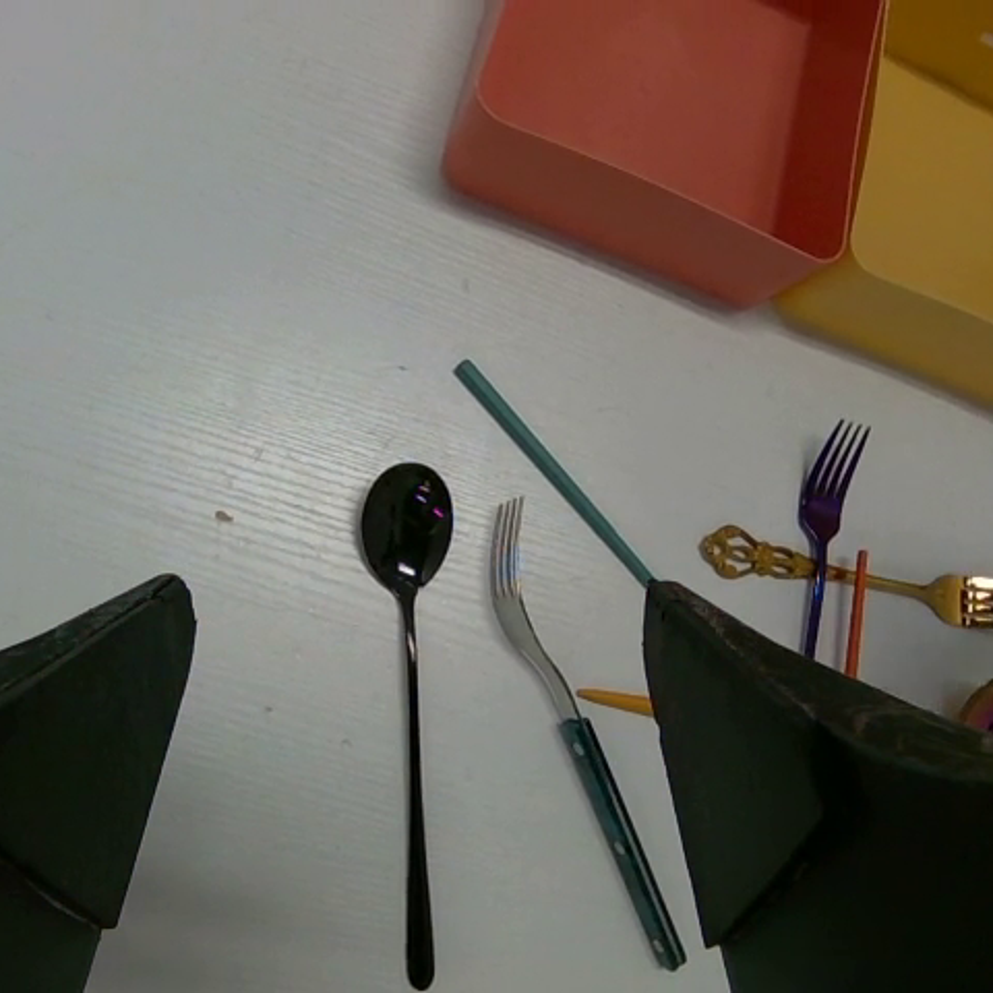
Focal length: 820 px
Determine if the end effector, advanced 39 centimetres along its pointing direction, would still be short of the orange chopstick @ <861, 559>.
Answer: No.
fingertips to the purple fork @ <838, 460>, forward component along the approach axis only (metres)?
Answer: Roughly 0.201 metres.
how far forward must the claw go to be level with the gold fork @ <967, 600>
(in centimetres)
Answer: Roughly 14.8 centimetres.
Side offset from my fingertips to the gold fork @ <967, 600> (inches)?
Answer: 11.0 inches right.
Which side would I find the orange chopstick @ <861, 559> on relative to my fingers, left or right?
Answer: Right.
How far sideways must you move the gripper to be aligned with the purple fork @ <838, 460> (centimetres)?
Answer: 20.8 centimetres right.
